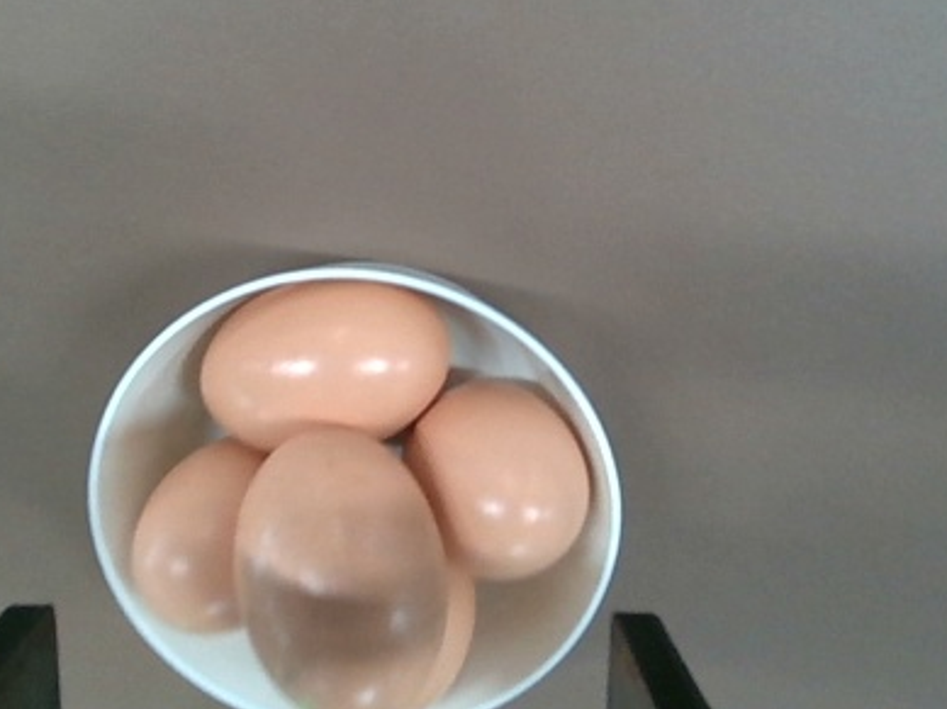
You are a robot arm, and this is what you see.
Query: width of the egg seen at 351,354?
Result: approximately 3.1 cm
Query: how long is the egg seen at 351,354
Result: approximately 5.7 cm
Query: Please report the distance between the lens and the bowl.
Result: approximately 22.5 cm
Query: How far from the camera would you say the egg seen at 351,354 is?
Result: approximately 20.8 cm
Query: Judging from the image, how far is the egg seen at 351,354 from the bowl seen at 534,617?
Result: approximately 7.9 cm
